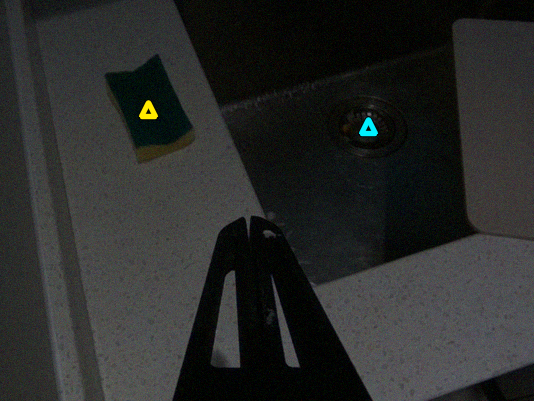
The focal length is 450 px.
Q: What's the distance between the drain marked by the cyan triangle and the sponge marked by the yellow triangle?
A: 40.7 cm.
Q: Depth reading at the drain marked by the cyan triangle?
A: 66.8 cm.
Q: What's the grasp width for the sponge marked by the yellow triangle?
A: 5.4 cm.
